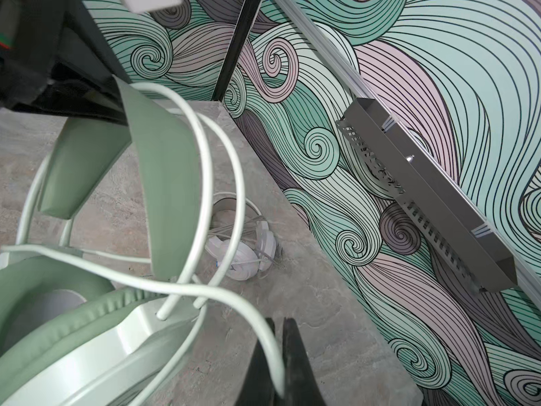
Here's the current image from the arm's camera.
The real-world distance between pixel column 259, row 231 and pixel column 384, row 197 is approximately 34 cm.
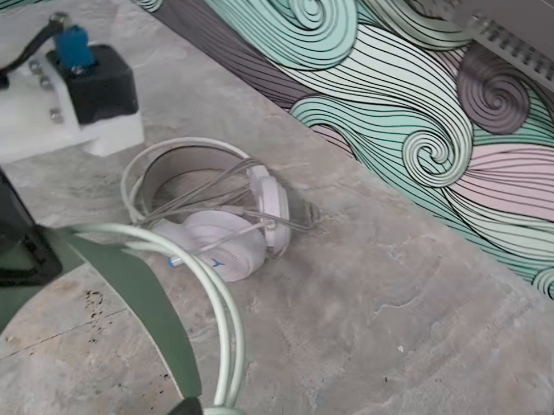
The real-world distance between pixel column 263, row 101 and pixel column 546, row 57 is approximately 52 cm.
